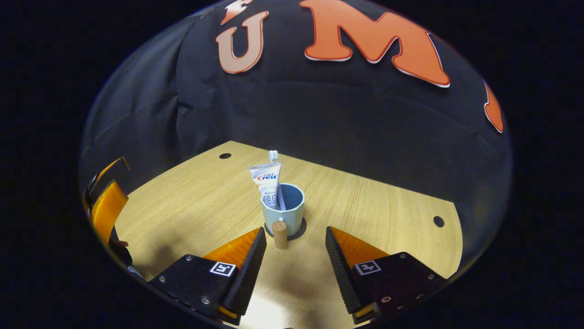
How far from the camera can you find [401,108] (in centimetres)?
24.7

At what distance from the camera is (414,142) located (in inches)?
10.86

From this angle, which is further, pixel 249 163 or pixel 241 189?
pixel 249 163

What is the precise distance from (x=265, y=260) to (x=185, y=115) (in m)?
0.863

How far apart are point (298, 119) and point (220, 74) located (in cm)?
38.0

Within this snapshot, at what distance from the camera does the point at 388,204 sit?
1.234 ft

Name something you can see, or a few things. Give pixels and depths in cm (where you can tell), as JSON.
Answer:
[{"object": "pale blue cup", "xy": [290, 206]}, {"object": "dark round coaster", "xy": [300, 234], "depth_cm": 30.8}, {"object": "wooden handle", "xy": [279, 234]}, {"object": "toothpaste tube", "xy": [268, 182]}, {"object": "desktop", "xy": [374, 201], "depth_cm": 39.5}, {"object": "toothbrush", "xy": [273, 156]}]

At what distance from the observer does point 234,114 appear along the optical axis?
1.737ft

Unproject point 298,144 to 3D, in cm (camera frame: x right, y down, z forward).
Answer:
(1.9, -9.3, 49.0)

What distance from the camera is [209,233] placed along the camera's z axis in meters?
0.300

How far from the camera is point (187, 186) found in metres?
0.458

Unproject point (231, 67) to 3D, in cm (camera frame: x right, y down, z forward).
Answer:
(-22.2, -41.0, 37.2)

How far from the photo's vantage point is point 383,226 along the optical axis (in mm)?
308

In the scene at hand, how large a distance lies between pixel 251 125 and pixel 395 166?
52.9 centimetres

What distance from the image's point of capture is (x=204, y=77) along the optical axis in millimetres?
419

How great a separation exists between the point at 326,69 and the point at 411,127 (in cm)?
26.3

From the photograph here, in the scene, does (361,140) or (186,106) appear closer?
(361,140)
